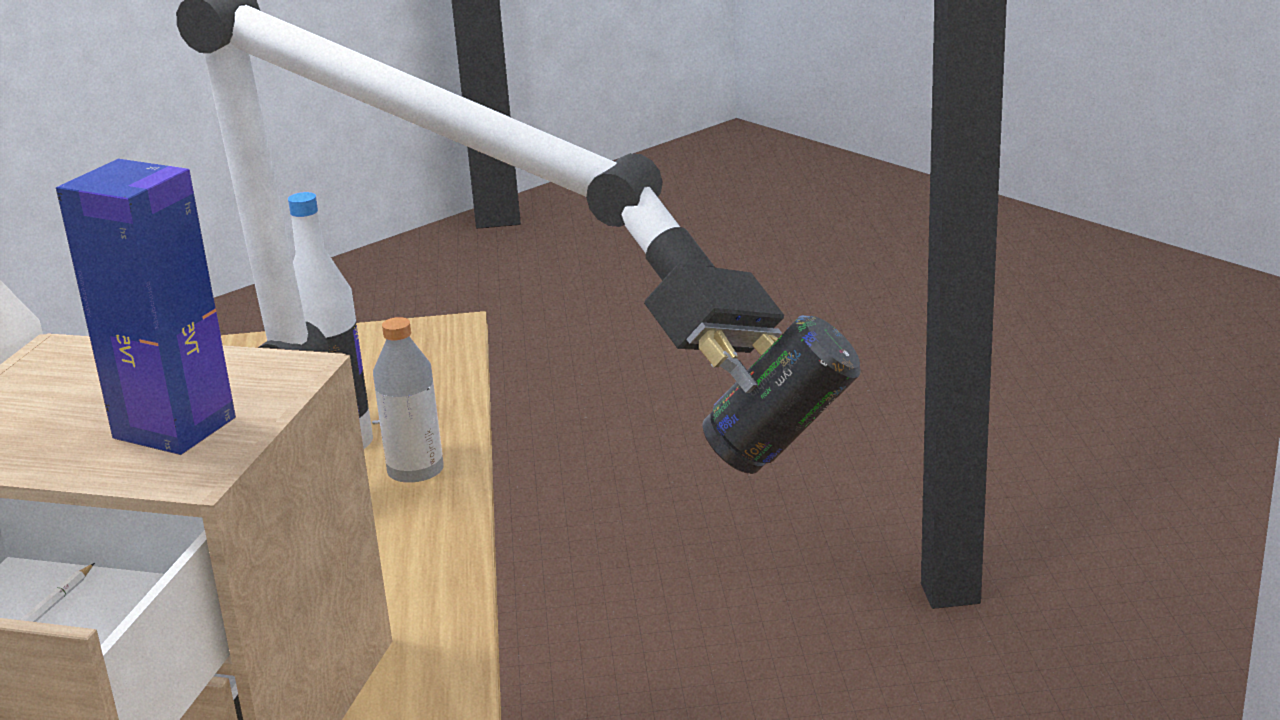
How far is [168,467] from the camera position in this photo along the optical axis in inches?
50.09

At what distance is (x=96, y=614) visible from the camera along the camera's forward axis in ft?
4.429

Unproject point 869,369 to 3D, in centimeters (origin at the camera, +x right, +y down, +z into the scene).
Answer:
(54.2, 2.2, 391.8)

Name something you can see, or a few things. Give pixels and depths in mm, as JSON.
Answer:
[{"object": "bottle", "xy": [407, 406], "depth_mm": 1785}, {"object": "jar", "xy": [782, 394], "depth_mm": 1430}]

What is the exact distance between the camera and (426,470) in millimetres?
1825

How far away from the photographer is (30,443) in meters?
1.320

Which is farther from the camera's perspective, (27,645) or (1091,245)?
(1091,245)

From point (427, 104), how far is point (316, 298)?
347 mm

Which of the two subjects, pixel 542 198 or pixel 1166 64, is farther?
pixel 542 198

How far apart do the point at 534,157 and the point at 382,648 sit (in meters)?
0.478

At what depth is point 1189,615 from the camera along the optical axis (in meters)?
2.986

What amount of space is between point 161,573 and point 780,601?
184.2cm

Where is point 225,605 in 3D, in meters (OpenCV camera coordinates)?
(-0.314, 0.186, 1.258)

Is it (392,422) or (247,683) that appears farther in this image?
(392,422)

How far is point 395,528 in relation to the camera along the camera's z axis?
1.743 m

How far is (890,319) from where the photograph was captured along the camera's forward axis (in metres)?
4.155

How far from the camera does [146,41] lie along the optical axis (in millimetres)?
4166

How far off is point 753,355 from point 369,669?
2574 millimetres
